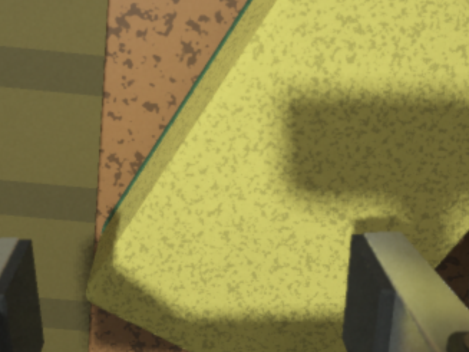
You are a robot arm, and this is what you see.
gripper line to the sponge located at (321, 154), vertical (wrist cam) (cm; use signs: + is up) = 1.9
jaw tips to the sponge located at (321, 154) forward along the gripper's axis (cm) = 2.1
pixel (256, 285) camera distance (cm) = 13.1
